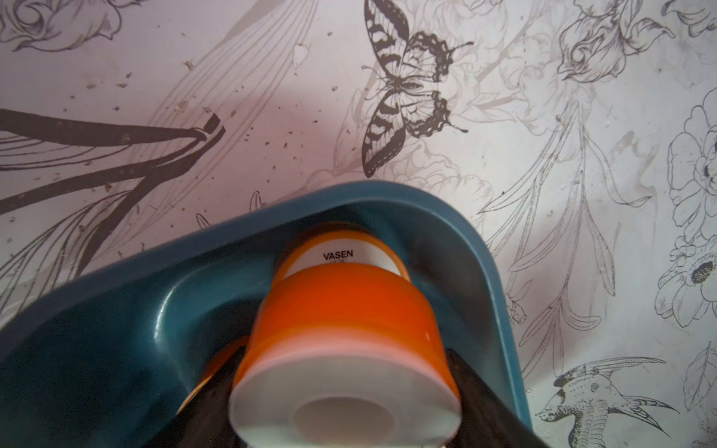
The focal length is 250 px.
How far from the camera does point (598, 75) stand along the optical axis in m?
0.156

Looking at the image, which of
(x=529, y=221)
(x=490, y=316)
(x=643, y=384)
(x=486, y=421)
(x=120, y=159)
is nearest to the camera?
(x=486, y=421)

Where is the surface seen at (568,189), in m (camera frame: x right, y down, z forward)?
(0.145, -0.018, 0.164)

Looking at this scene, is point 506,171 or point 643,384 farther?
point 643,384

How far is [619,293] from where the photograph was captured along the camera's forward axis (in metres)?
0.185

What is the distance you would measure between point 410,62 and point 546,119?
93mm

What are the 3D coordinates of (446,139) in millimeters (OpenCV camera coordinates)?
(57, -43, 143)

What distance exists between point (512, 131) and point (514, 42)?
46 millimetres

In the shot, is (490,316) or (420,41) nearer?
(490,316)

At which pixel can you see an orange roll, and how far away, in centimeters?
[341, 322], 6.0 centimeters

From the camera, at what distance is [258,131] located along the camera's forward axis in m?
0.124

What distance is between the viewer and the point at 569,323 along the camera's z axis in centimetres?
18.0

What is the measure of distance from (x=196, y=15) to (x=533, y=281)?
23.6 cm

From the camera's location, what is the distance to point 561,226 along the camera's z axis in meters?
0.167

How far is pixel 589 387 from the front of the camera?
192 mm

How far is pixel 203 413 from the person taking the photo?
64mm

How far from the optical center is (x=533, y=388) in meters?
0.181

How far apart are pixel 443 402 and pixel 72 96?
0.175m
